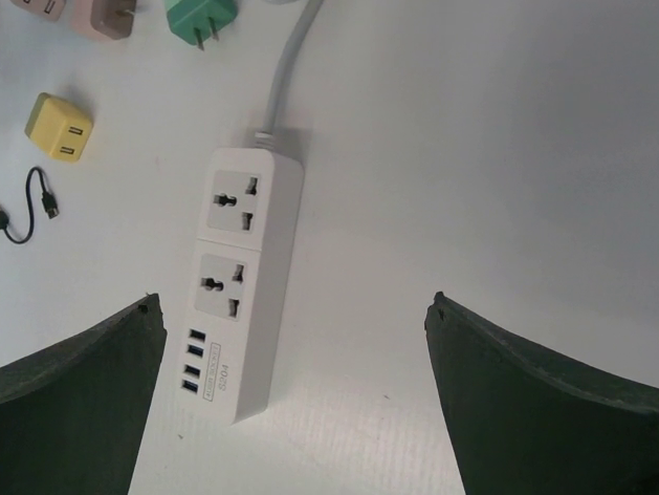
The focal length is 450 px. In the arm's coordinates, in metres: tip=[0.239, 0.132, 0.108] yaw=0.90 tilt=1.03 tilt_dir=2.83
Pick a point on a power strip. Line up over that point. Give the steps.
Power strip: at (255, 180)
Going straight down, the gripper lands at: (397, 289)
Offset right in the image ≈ -0.073 m
Offset up in the image ≈ 0.061 m
Image right, in the arm's axes = (cos(yaw), sin(yaw)) = (cos(0.90), sin(0.90)) = (0.622, 0.783)
Image up, in the arm's axes = (-sin(yaw), cos(yaw)) = (-0.783, 0.622)
Move = offset right * image right + offset up * image up = -0.073 * (0.622, 0.783) + 0.061 * (-0.783, 0.622) = (-0.093, -0.019) m
Goal = tip + move = (0.239, 0.132) + (-0.093, -0.019) = (0.146, 0.113) m
Distance to move = sqrt((-0.093)^2 + (-0.019)^2) = 0.095 m
Already lined up (within 0.02 m)? 0.095 >= 0.02, so no
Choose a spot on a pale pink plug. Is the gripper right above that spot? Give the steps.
Pale pink plug: at (97, 21)
Going straight down, the gripper lands at: (397, 289)
Offset right in the image ≈ -0.219 m
Offset up in the image ≈ 0.196 m
Image right, in the arm's axes = (cos(yaw), sin(yaw)) = (cos(0.90), sin(0.90)) = (0.622, 0.783)
Image up, in the arm's axes = (-sin(yaw), cos(yaw)) = (-0.783, 0.622)
Move = offset right * image right + offset up * image up = -0.219 * (0.622, 0.783) + 0.196 * (-0.783, 0.622) = (-0.290, -0.050) m
Goal = tip + move = (0.239, 0.132) + (-0.290, -0.050) = (-0.051, 0.082) m
Distance to move = sqrt((-0.290)^2 + (-0.050)^2) = 0.294 m
Lined up (within 0.02 m)? 0.294 >= 0.02, so no
